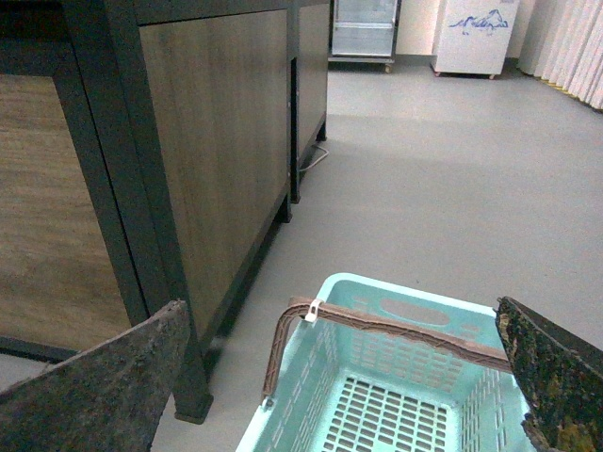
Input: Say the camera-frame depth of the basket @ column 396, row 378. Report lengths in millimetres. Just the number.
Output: 632
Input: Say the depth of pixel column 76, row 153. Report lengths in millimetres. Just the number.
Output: 377
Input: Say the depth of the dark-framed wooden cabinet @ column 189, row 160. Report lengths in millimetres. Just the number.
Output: 470
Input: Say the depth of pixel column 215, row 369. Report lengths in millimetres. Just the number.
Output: 653
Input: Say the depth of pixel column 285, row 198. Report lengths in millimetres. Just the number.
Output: 1082
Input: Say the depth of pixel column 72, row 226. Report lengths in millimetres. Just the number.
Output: 436
